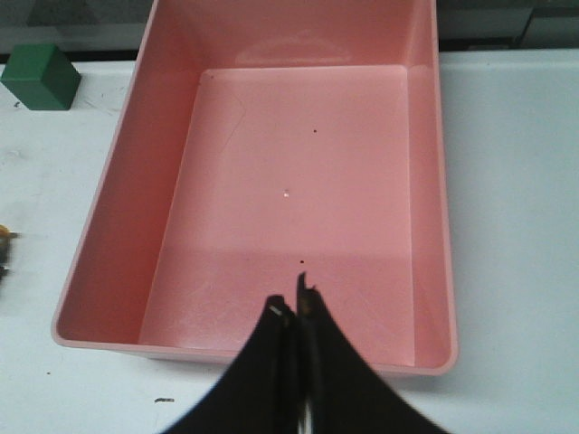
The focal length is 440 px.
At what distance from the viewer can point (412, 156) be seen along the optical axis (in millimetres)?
392

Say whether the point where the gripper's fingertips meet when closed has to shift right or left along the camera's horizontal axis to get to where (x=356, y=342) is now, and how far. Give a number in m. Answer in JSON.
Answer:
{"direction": "right", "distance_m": 0.050}

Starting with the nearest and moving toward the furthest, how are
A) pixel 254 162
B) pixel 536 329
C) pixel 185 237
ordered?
pixel 536 329, pixel 185 237, pixel 254 162

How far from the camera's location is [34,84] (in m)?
0.45

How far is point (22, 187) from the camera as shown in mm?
453

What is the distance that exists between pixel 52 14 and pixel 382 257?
1.327 feet

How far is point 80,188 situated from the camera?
0.44 m

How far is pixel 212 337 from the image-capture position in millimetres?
355

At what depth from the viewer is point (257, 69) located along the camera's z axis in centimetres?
47.6

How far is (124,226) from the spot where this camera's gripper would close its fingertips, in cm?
25.7

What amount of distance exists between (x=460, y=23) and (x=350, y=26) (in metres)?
0.12

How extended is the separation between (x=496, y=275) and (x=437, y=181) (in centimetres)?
11.9

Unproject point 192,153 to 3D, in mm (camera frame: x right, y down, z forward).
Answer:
(-93, -53, 440)

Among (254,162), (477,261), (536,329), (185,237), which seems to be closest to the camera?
(536,329)

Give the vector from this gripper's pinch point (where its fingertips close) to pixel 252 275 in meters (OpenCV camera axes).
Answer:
(-0.031, 0.026, 0.259)

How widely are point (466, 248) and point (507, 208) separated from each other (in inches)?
2.07

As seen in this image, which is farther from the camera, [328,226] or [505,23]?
[505,23]

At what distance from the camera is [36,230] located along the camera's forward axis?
1.406ft

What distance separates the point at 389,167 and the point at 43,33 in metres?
0.39

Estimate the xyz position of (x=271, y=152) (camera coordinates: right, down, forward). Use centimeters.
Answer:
(-1.4, -5.2, 42.9)

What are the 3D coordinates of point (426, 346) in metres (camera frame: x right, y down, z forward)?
(0.092, 0.092, 0.295)

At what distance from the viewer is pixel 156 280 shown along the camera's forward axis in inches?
15.10

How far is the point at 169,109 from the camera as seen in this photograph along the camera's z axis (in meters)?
0.41

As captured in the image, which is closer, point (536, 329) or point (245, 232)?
point (536, 329)

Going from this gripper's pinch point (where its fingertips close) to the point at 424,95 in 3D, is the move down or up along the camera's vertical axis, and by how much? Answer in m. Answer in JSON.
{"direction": "up", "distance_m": 0.120}

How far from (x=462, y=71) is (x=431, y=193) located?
207 mm
